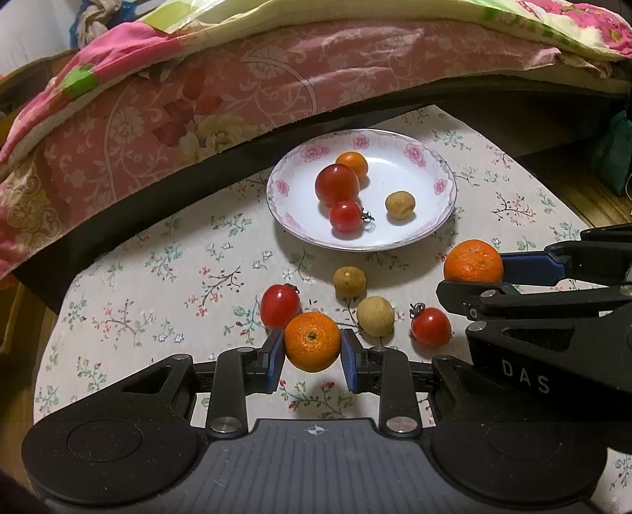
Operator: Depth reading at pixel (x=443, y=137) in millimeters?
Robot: About 354 mm.
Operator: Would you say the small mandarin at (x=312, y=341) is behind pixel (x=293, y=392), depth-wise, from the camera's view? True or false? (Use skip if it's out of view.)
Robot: False.
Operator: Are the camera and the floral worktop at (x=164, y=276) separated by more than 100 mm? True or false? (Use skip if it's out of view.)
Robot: True.
